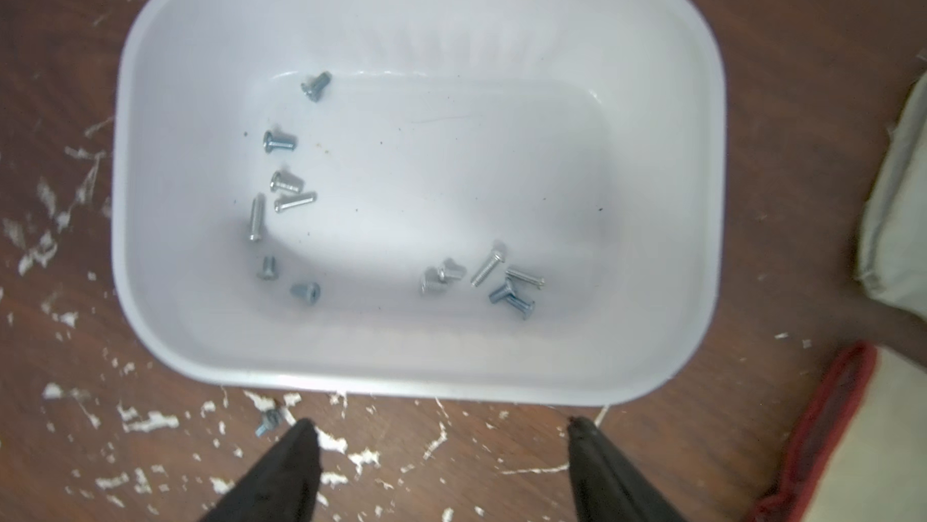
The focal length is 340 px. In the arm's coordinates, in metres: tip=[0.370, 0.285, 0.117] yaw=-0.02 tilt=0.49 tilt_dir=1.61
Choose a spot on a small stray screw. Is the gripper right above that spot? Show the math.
Small stray screw: at (524, 306)
Spot straight below the gripper: (445, 385)
Gap right in the picture ~ 0.043 m
Gap up in the picture ~ 0.022 m
Picture right, in the arm's axes = (cos(yaw), sin(yaw)) = (cos(-0.02), sin(-0.02)) = (1.000, -0.020)
Picture up, in the arm's axes = (-sin(yaw), cos(yaw)) = (0.020, 1.000)
Move = gap right * picture right + gap up * picture up = 0.043 * (1.000, -0.020) + 0.022 * (0.020, 1.000) = (0.043, 0.021) m
Goal = tip + move = (0.370, 0.285) + (0.043, 0.021) = (0.413, 0.306) m
Distance to move = sqrt(0.043**2 + 0.021**2) = 0.048 m
Lined up (within 0.02 m)? 0.048 >= 0.02, so no
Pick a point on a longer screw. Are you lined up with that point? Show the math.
Longer screw: at (497, 257)
Spot straight below the gripper: (445, 385)
Gap right in the picture ~ 0.027 m
Gap up in the picture ~ 0.048 m
Picture right, in the arm's axes = (cos(yaw), sin(yaw)) = (cos(-0.02), sin(-0.02)) = (1.000, -0.020)
Picture up, in the arm's axes = (-sin(yaw), cos(yaw)) = (0.020, 1.000)
Move = gap right * picture right + gap up * picture up = 0.027 * (1.000, -0.020) + 0.048 * (0.020, 1.000) = (0.028, 0.047) m
Goal = tip + move = (0.370, 0.285) + (0.028, 0.047) = (0.398, 0.332) m
Distance to move = sqrt(0.028**2 + 0.047**2) = 0.055 m
Lined up (within 0.02 m)? 0.055 >= 0.02, so no
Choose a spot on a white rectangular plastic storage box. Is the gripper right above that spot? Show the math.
White rectangular plastic storage box: at (517, 115)
Spot straight below the gripper: (445, 385)
Gap right in the picture ~ 0.039 m
Gap up in the picture ~ 0.123 m
Picture right, in the arm's axes = (cos(yaw), sin(yaw)) = (cos(-0.02), sin(-0.02)) = (1.000, -0.020)
Picture up, in the arm's axes = (-sin(yaw), cos(yaw)) = (0.020, 1.000)
Move = gap right * picture right + gap up * picture up = 0.039 * (1.000, -0.020) + 0.123 * (0.020, 1.000) = (0.041, 0.122) m
Goal = tip + move = (0.370, 0.285) + (0.041, 0.122) = (0.411, 0.407) m
Distance to move = sqrt(0.041**2 + 0.122**2) = 0.129 m
Lined up (within 0.02 m)? 0.129 >= 0.02, so no
